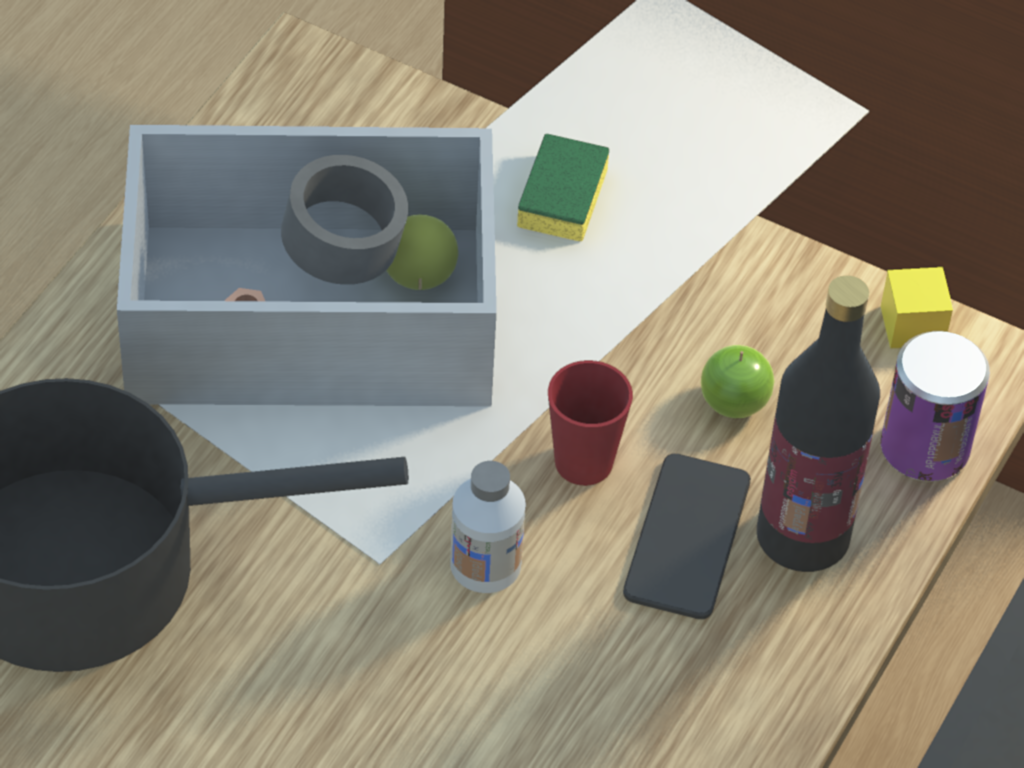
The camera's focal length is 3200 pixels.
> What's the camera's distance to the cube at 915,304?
Around 8.7 feet.
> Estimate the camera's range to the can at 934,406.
Around 8.3 feet.
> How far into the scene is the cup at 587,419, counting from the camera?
Around 8.5 feet.
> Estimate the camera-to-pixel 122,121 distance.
Around 12.0 feet.
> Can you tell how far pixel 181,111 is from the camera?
Around 12.1 feet.
